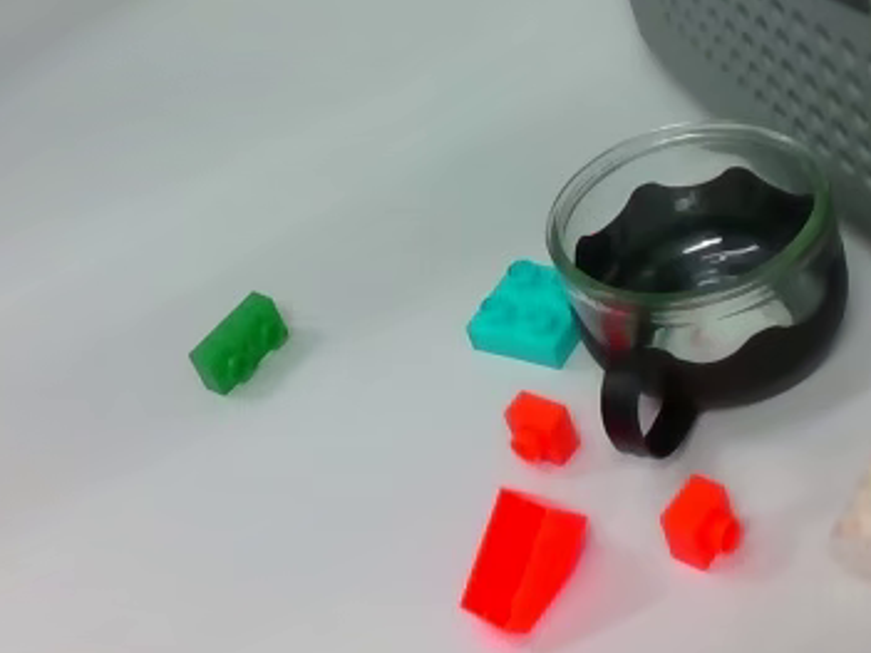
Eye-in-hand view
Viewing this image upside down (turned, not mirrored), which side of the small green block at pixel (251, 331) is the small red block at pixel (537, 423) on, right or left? left
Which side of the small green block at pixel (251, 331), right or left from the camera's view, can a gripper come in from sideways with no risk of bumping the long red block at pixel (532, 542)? left
